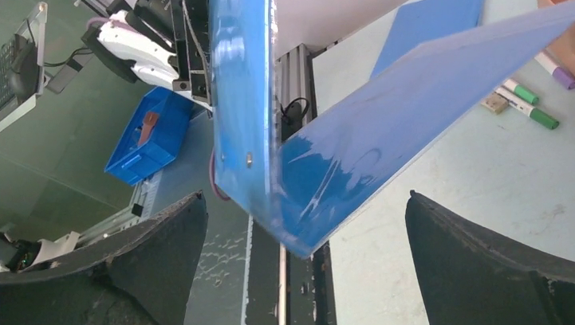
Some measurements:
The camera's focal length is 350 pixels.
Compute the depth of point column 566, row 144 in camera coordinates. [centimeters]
34.9 centimeters.
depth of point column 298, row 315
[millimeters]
453 millimeters.
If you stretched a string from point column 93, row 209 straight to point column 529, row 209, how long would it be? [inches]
72.7 inches.
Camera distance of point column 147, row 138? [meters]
0.887 meters.
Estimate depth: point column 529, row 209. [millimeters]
342 millimeters.
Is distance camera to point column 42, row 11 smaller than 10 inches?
No.
